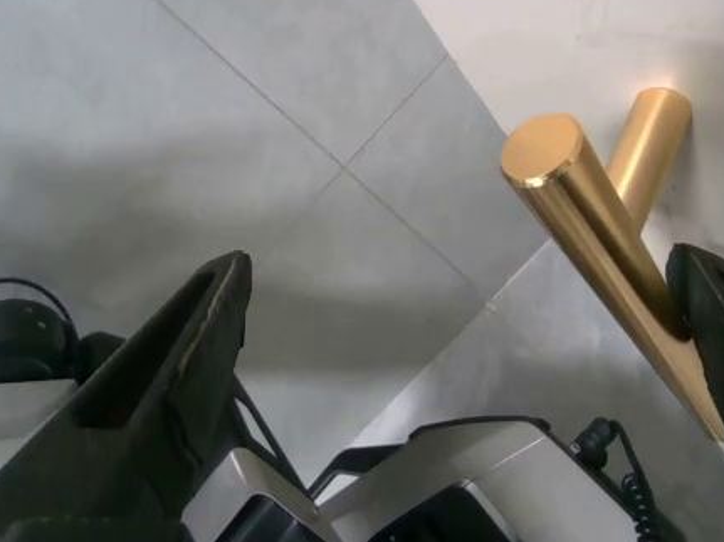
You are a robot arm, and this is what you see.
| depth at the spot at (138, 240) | 69.2 centimeters |
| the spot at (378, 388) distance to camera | 109.8 centimeters |
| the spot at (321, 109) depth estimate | 66.7 centimeters |
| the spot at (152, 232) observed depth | 68.8 centimeters |
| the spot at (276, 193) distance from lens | 72.3 centimeters |
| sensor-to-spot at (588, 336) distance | 87.6 centimeters |
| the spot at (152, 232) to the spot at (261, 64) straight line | 24.1 centimeters |
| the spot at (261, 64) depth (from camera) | 60.7 centimeters |
